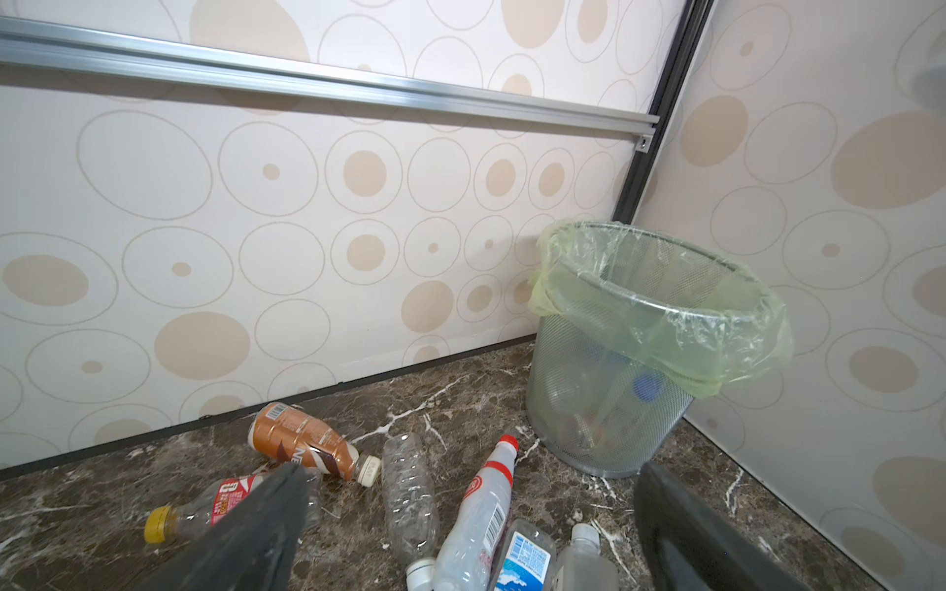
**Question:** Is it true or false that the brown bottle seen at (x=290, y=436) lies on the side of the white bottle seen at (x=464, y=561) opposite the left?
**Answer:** false

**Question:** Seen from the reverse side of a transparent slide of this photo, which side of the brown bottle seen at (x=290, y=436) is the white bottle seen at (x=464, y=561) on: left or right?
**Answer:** left

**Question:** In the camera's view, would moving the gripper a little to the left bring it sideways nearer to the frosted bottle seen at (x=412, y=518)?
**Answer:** yes

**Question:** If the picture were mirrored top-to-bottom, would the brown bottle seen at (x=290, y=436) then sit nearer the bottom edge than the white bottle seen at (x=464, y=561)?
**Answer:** yes

